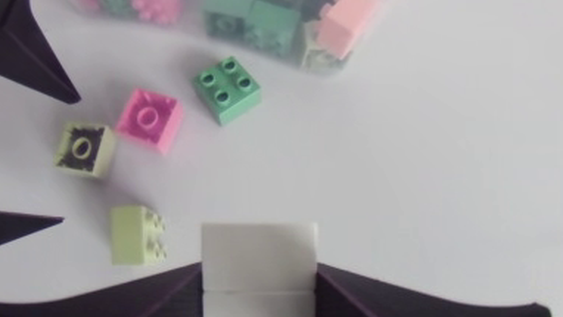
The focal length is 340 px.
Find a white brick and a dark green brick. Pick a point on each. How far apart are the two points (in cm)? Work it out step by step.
White brick: pixel (260, 301), depth ≈ 8.4 cm
Dark green brick: pixel (229, 90), depth ≈ 19.7 cm
Gap in the image plane ≈ 8.8 cm
Depth gap = 19.7 − 8.4 = 11.3 cm
Total distance = √(gap in the image plane² + depth gap²) = √(8.8² + 11.3²) = 14.3 cm
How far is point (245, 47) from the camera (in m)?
0.22
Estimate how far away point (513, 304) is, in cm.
18.4
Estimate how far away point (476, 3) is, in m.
0.25
